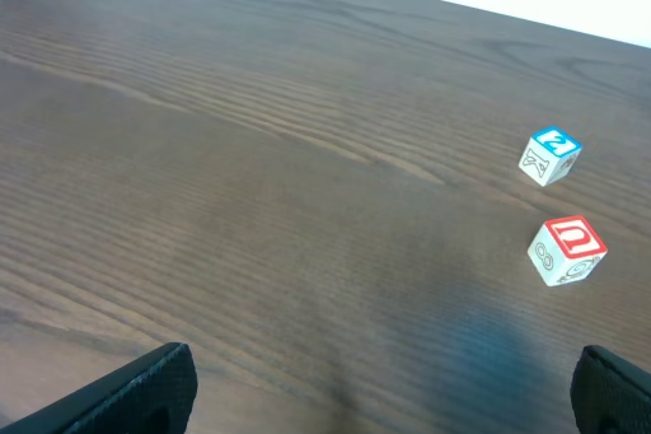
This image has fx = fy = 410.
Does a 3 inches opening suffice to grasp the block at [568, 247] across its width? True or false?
True
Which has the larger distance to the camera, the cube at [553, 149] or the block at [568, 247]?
the cube
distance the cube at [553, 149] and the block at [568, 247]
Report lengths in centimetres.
About 9.4 centimetres, straight-line.
